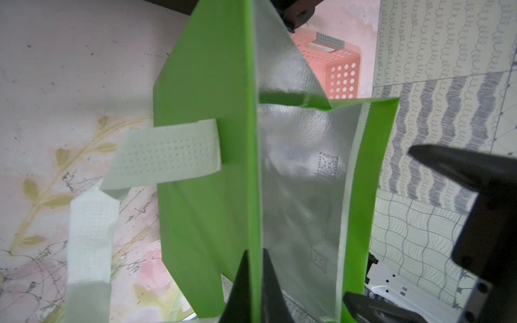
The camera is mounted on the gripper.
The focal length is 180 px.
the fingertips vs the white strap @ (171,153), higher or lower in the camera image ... lower
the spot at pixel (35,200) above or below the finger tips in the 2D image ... above
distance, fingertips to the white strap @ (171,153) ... 7 centimetres
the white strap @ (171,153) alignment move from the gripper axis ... left: 4 centimetres / up: 5 centimetres
